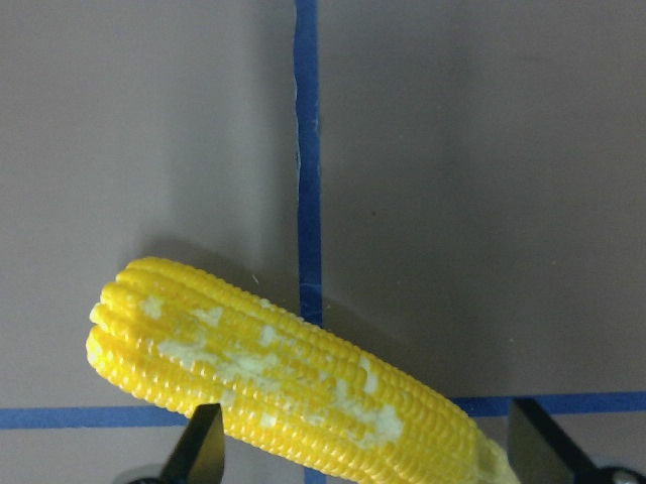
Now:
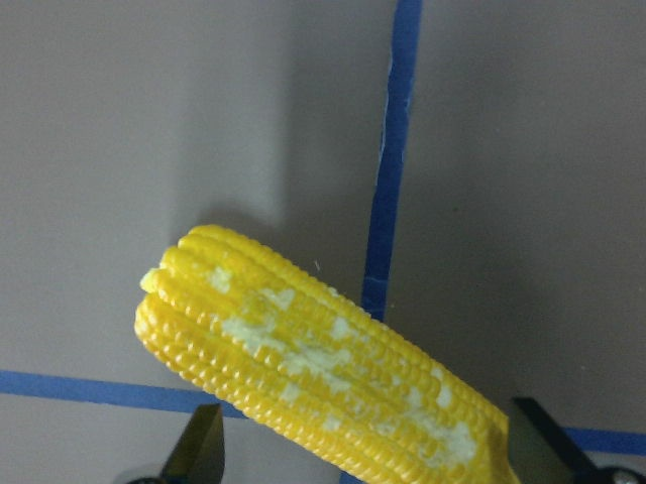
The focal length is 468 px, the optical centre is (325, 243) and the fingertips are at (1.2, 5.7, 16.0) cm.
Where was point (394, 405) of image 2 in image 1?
[322, 398]
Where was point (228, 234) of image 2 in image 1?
[161, 264]
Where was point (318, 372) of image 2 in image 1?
[249, 377]
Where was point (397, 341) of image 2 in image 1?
[326, 340]
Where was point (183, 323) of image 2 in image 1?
[124, 349]
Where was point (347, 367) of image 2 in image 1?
[275, 369]
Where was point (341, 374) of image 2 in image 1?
[271, 376]
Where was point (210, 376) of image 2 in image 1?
[156, 392]
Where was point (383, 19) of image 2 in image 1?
[284, 52]
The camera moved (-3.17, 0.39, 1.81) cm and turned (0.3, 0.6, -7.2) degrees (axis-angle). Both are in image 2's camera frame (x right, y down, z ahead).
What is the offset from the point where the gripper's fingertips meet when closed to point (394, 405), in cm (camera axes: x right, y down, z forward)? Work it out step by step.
Match in image 1: (322, 398)
Lens distortion: small
With the camera's turn undone = (322, 398) rotated by (-0.3, -0.6, 7.2) degrees = (298, 399)
Disparity in x = 298 - 394 = -96 px
Pixels from centre = 298 - 325 = -27 px
Depth = (focal length · move right - pixels from centre · move ahead) / disparity = (468 · (-3.17) - (-27) · 1.81) / (-96) = (-1483.56 - (-48.87)) / (-96) = -1434.69 / (-96) = 14.9 cm
Right of the camera = (x - centre x) · depth / focal length = (394 - 325) · 14.9 / 468 = 2.2 cm
Down from the camera = (y - centre y) · depth / focal length = (405 - 243) · 14.9 / 468 = 5.2 cm
Offset = (right, down, depth) - fingertips = (2.2, 5.2, 14.9) - (1.2, 5.7, 16.0) = (1.0, -0.5, -1.1) cm
Is that point where the fingertips would close? yes
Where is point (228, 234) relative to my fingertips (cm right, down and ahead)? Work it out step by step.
Match in image 1: (161, 264)
Lens distortion: small
With the camera's turn undone = (161, 264) rotated by (-0.3, -0.6, 7.2) degrees = (154, 245)
Disparity in x = 154 - 228 = -74 px
Pixels from centre = 154 - 325 = -171 px
Depth = (focal length · move right - pixels from centre · move ahead) / disparity = (468 · (-3.17) - (-171) · 1.81) / (-74) = (-1483.56 - (-309.51)) / (-74) = -1174.05 / (-74) = 15.9 cm
Right of the camera = (x - centre x) · depth / focal length = (228 - 325) · 15.9 / 468 = -3.3 cm
Down from the camera = (y - centre y) · depth / focal length = (234 - 243) · 15.9 / 468 = -0.3 cm
Offset = (right, down, depth) - fingertips = (-3.3, -0.3, 15.9) - (1.2, 5.7, 16.0) = (-4.5, -6.0, -0.1) cm
Is that point where the fingertips would close? no
